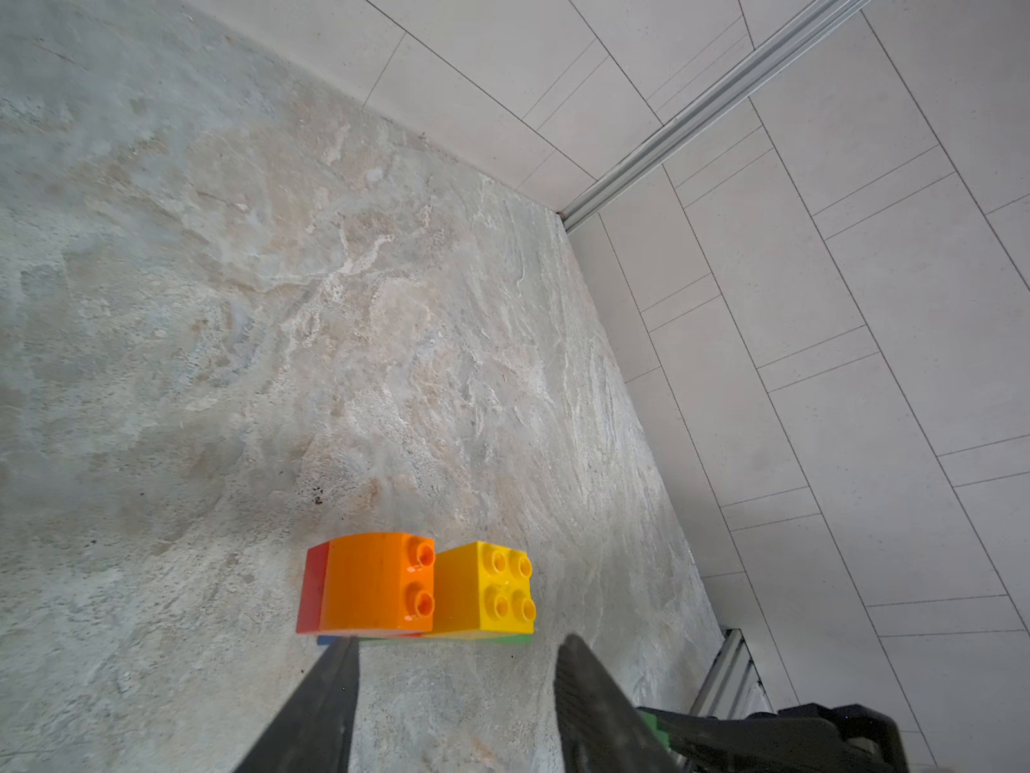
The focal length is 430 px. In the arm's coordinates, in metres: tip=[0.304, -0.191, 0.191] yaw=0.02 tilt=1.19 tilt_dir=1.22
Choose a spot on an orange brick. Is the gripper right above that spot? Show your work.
Orange brick: at (377, 582)
Going straight down, the gripper lands at: (209, 681)
Offset right in the picture: about 0.013 m
Offset up in the picture: about 0.025 m
Picture right, in the arm's axes = (cos(yaw), sin(yaw)) = (cos(0.02), sin(0.02)) = (1.000, 0.020)
Picture up, in the arm's axes = (-sin(yaw), cos(yaw)) = (-0.020, 1.000)
Move = offset right * picture right + offset up * picture up = 0.013 * (1.000, 0.020) + 0.025 * (-0.020, 1.000) = (0.012, 0.025) m
Goal = tip + move = (0.304, -0.191) + (0.012, 0.025) = (0.316, -0.166) m
Length of the move = sqrt(0.012^2 + 0.025^2) = 0.028 m
Lined up (within 0.02 m)? 0.028 >= 0.02, so no
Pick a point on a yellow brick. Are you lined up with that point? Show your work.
Yellow brick: at (484, 589)
Going straight down, the gripper lands at: (209, 681)
Offset right in the picture: about 0.055 m
Offset up in the picture: about 0.026 m
Picture right, in the arm's axes = (cos(yaw), sin(yaw)) = (cos(0.02), sin(0.02)) = (1.000, 0.020)
Picture up, in the arm's axes = (-sin(yaw), cos(yaw)) = (-0.020, 1.000)
Move = offset right * picture right + offset up * picture up = 0.055 * (1.000, 0.020) + 0.026 * (-0.020, 1.000) = (0.054, 0.027) m
Goal = tip + move = (0.304, -0.191) + (0.054, 0.027) = (0.358, -0.164) m
Length of the move = sqrt(0.054^2 + 0.027^2) = 0.060 m
Lined up (within 0.02 m)? 0.060 >= 0.02, so no
